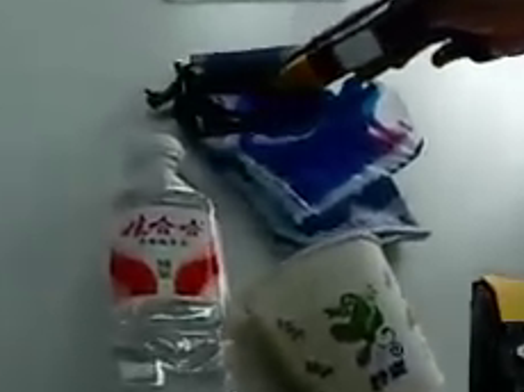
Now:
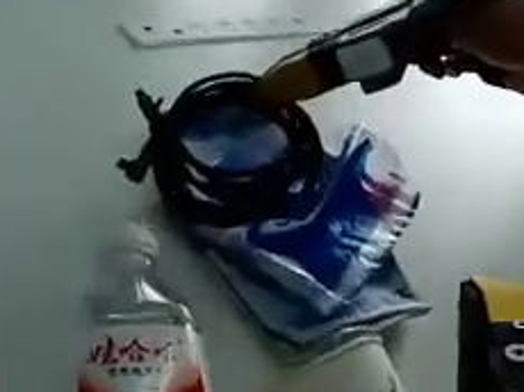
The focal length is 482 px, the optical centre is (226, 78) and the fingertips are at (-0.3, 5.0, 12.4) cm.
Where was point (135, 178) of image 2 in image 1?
[158, 106]
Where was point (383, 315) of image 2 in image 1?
[384, 232]
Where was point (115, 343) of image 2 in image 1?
[146, 218]
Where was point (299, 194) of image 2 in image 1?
[304, 118]
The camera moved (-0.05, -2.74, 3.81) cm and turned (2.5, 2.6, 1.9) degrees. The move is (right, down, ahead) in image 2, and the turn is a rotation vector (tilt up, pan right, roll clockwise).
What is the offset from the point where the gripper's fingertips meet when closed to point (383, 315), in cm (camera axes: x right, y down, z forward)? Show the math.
Match in image 1: (384, 232)
Lens distortion: too large to triangulate
Depth by eye ≈ 23.0 cm
Right of the camera ≈ 8.6 cm
Down from the camera ≈ 12.9 cm
From the fingertips = (right, down, depth) - fingertips = (8.6, 12.9, 23.0) - (-0.3, 5.0, 12.4) = (8.9, 7.9, 10.6) cm
Between the fingers? no
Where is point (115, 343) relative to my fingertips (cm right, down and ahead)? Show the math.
Match in image 1: (146, 218)
Lens distortion: too large to triangulate
Depth by eye ≈ 15.5 cm
Right of the camera ≈ -4.1 cm
Down from the camera ≈ 9.7 cm
From the fingertips = (right, down, depth) - fingertips = (-4.1, 9.7, 15.5) - (-0.3, 5.0, 12.4) = (-3.8, 4.7, 3.1) cm
Between the fingers? no
